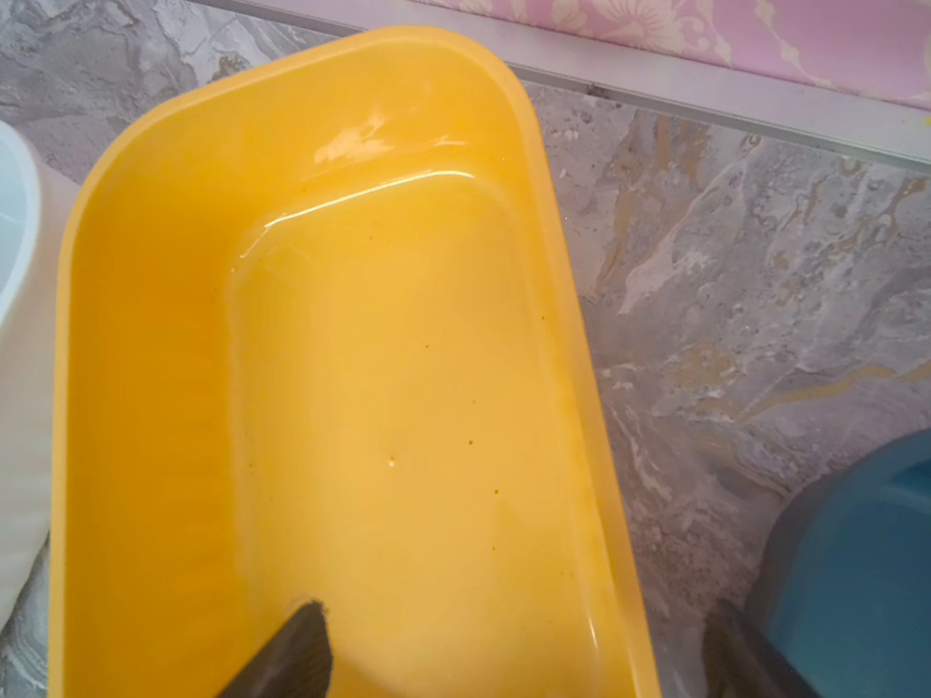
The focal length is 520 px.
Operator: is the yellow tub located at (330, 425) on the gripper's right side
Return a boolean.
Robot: False
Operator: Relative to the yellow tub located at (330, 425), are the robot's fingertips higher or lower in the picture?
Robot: The robot's fingertips are lower in the picture.
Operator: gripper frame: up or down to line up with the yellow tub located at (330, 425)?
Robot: Shift down.
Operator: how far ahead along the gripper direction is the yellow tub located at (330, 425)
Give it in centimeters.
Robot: Close to 11.1 cm.
